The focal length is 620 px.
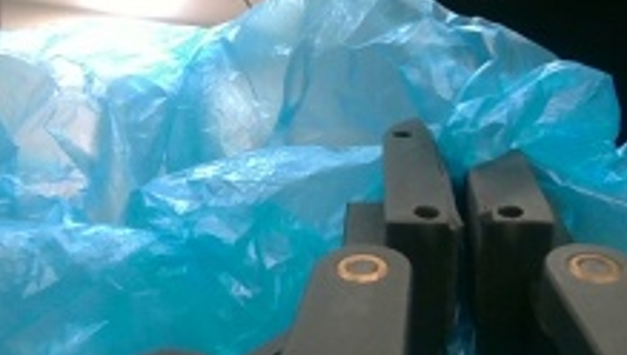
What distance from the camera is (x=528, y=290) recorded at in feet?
0.266

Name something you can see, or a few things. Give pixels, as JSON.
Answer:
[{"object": "blue bag", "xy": [127, 221]}]

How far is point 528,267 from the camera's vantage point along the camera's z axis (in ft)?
0.265

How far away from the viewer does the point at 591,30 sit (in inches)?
46.75

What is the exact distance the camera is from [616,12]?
3.718 ft
